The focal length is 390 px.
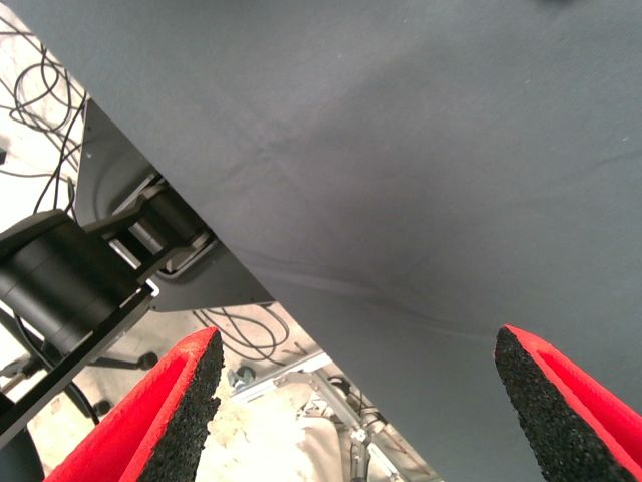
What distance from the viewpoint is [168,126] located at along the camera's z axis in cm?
22.6

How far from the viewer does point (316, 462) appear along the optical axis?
4.044ft

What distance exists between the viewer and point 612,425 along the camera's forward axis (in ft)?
0.220

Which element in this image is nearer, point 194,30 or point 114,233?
point 194,30

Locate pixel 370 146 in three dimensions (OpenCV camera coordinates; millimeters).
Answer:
(27, -57, 218)

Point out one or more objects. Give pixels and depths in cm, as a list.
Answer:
- black stand [70,272]: 45.6 cm

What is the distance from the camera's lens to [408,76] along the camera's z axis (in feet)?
0.659

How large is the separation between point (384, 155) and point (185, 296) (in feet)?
2.827

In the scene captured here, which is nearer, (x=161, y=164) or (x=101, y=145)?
(x=161, y=164)

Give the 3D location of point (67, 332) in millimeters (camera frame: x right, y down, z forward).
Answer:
(-300, 99, 449)

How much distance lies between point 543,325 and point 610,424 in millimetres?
202

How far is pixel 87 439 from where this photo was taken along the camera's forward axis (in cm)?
6.4

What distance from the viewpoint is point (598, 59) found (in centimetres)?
18.7

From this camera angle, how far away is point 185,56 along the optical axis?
0.690ft

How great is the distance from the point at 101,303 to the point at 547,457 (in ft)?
1.640

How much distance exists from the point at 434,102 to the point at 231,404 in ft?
5.205

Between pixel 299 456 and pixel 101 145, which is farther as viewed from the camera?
pixel 299 456

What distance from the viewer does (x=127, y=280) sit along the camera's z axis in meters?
0.504
